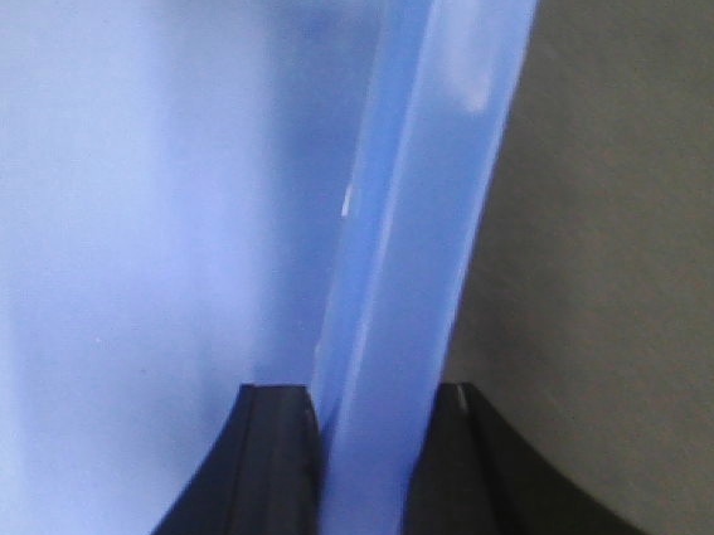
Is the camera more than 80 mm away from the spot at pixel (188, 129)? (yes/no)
Yes.
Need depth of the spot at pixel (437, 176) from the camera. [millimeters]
92 mm.
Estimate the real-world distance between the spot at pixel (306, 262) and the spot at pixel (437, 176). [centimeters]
8.3 cm.
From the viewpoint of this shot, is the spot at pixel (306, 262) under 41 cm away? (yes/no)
Yes.
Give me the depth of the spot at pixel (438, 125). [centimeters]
9.1 cm.
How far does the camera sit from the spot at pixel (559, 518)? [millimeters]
72 mm.
